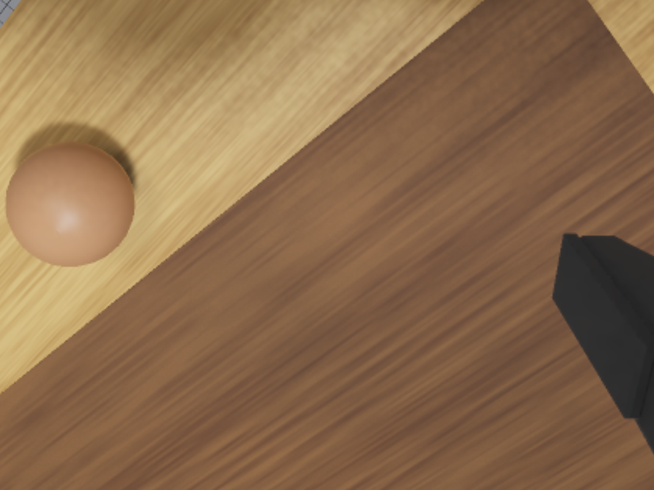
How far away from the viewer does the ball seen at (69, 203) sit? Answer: ~229 mm
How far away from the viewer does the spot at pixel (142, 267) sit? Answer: ~284 mm
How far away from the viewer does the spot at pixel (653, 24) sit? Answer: ~253 mm
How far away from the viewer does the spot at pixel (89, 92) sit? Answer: ~251 mm
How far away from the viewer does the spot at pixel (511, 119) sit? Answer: ~265 mm
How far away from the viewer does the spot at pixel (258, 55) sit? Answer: ~249 mm
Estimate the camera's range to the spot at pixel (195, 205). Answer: ~273 mm
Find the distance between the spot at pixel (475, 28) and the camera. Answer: ~250 mm
